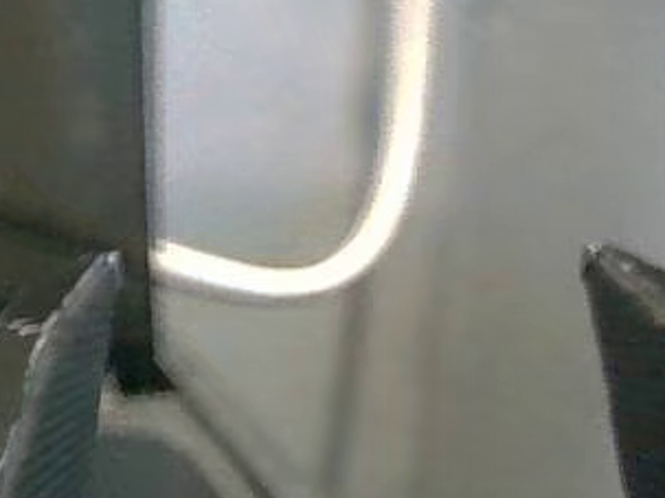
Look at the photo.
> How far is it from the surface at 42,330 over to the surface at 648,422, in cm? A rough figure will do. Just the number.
6
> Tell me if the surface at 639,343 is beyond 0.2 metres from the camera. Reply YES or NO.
NO.
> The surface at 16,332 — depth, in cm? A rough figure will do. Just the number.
9
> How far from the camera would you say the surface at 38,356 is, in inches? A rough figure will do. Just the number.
3
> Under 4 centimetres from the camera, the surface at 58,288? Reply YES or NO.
NO.
